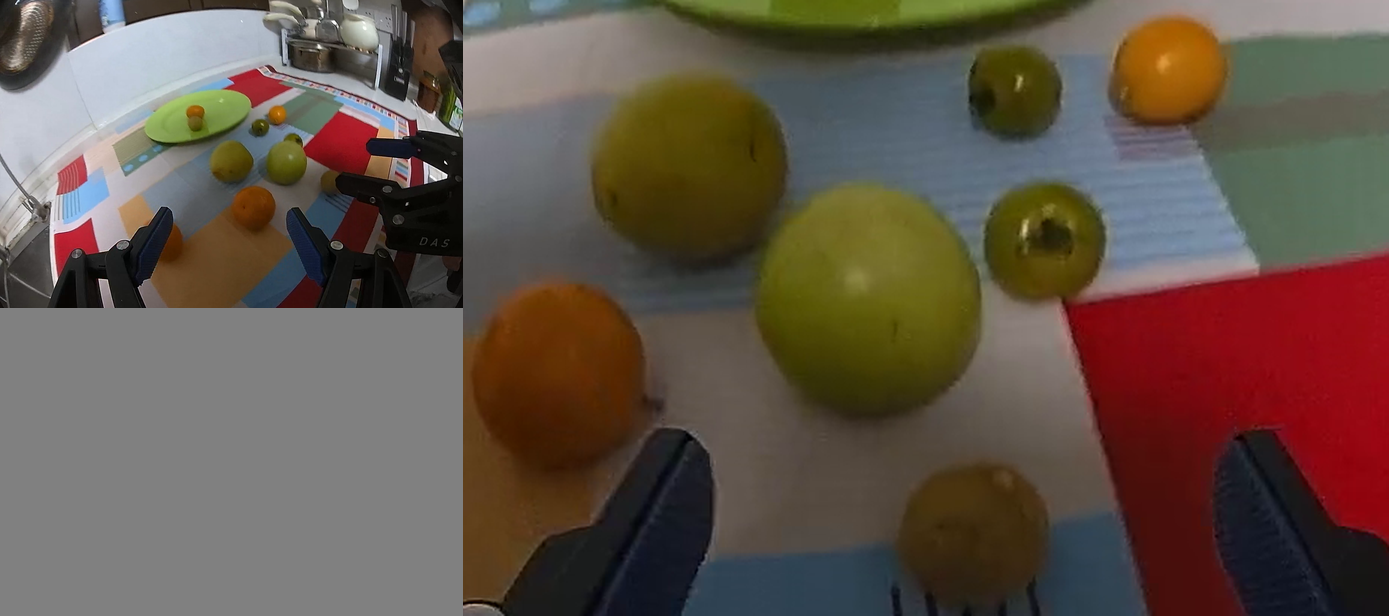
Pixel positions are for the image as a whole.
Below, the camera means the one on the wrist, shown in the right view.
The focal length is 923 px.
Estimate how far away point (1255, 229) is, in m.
0.24
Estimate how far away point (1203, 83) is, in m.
0.27
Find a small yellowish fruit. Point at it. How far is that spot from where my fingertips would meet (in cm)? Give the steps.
Where the fingertips would meet: pixel (970, 444), depth ≈ 12.9 cm
Small yellowish fruit: pixel (973, 532), depth ≈ 15.6 cm
Forward = object depth − fingertip depth = 15.6 − 12.9 = 2.7 cm
Right of the fingertips ≈ 0.1 cm
Down from the fingertips ≈ 2.4 cm
Straight-line distance = √(forward² + right² + down²) = √(2.7² + 0.1² + 2.4²) = 3.6 cm
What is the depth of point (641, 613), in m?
0.09
